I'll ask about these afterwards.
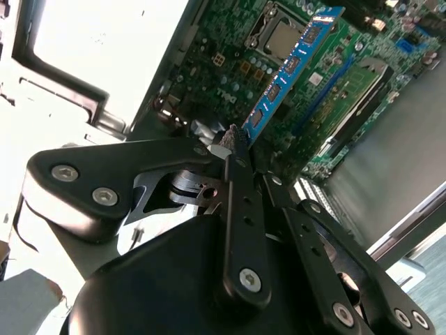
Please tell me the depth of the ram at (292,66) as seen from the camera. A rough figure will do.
0.15 m
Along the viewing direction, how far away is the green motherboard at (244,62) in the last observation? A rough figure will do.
0.31 m
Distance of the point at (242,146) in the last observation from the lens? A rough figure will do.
0.15 m
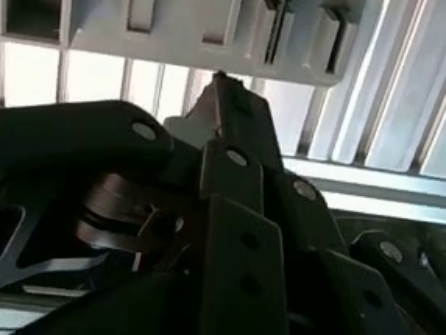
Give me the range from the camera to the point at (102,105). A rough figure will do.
0.12 m
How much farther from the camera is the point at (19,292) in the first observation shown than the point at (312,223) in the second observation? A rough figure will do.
0.82 m
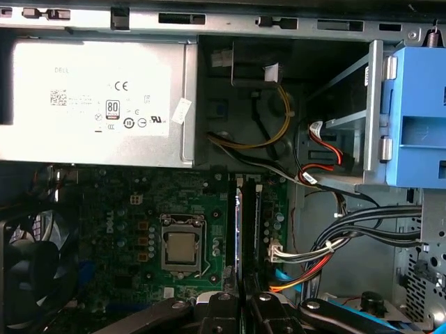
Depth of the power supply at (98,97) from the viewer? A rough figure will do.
0.17 m
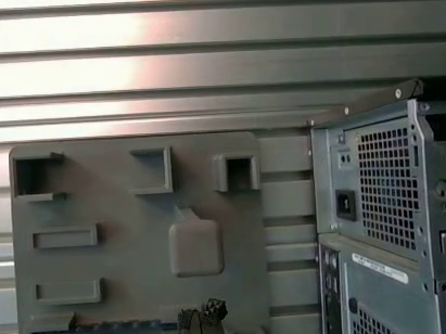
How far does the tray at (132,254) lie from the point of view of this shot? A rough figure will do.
0.37 m
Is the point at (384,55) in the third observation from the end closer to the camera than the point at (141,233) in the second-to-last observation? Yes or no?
no
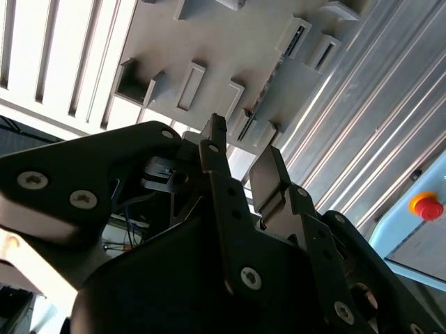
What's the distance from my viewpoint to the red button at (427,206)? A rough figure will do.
0.35 m
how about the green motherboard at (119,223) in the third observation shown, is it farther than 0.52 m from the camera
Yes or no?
no
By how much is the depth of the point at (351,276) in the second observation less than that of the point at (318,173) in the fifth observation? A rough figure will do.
0.28 m
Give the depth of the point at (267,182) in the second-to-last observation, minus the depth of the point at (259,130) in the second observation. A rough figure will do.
0.24 m
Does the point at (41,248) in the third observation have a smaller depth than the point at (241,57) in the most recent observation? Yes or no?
yes
